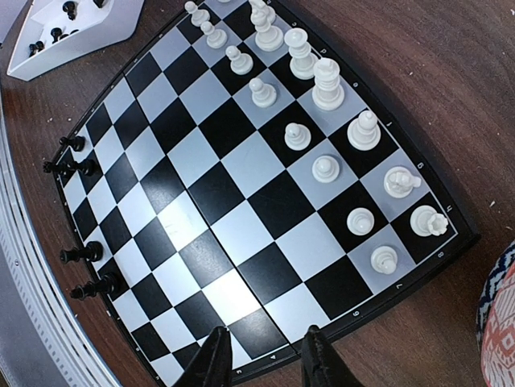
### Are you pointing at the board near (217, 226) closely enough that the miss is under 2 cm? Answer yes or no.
no

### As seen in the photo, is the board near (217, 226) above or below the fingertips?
above

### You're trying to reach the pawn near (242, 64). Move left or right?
left

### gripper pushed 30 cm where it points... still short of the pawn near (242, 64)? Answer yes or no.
no

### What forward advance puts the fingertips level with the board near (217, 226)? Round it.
approx. 9 cm

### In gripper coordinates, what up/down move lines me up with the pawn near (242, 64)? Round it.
10 cm up

